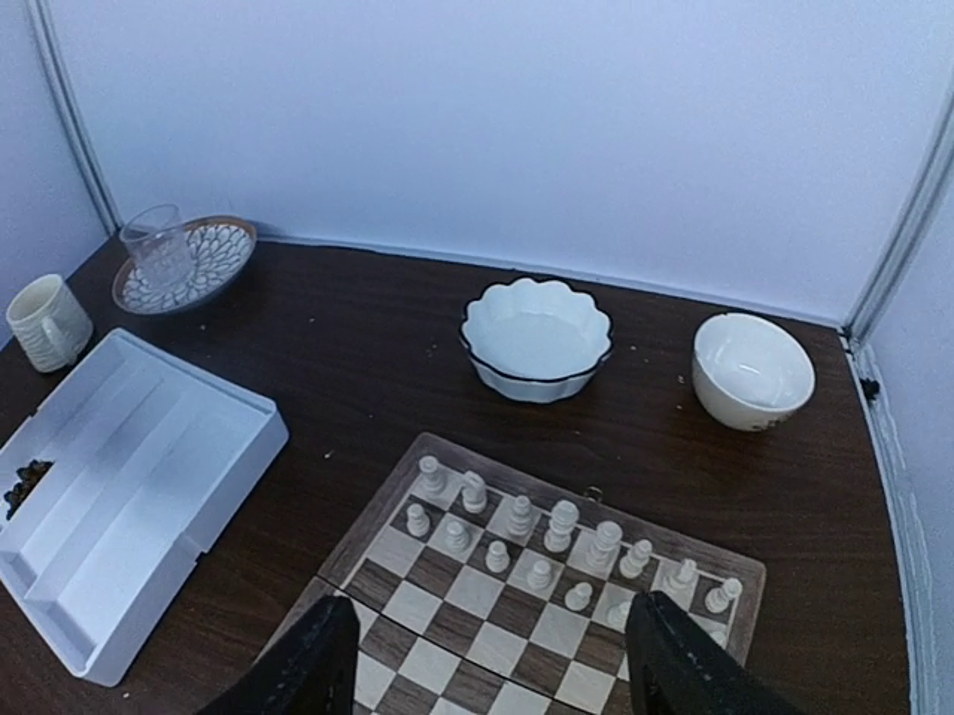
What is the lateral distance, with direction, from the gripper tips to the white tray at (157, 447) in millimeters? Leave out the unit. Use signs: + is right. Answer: -311
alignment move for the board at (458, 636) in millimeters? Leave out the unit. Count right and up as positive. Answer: [-18, -191]
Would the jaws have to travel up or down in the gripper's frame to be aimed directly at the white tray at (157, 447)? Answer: down
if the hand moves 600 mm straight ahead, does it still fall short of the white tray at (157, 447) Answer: no
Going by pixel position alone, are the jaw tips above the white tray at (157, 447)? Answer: no
